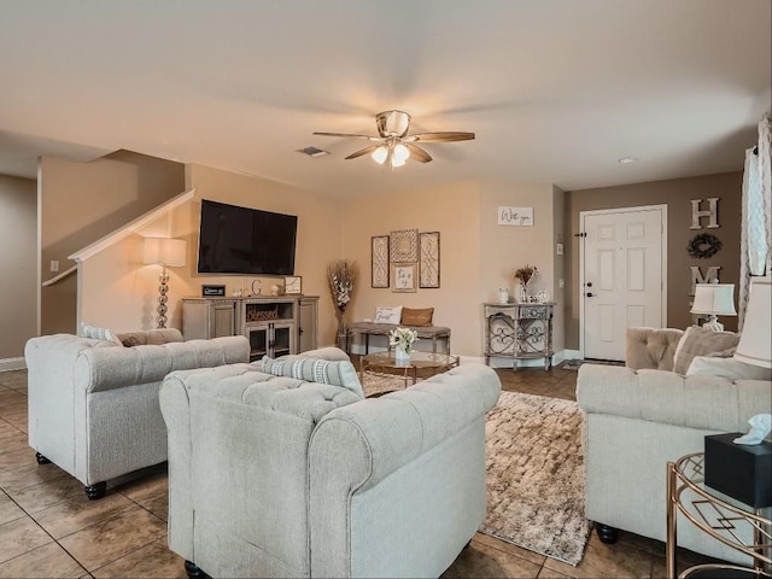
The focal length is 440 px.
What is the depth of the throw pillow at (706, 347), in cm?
233.0
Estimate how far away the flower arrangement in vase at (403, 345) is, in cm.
376.0
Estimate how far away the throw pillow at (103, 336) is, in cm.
260.0
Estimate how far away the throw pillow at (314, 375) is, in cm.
156.2
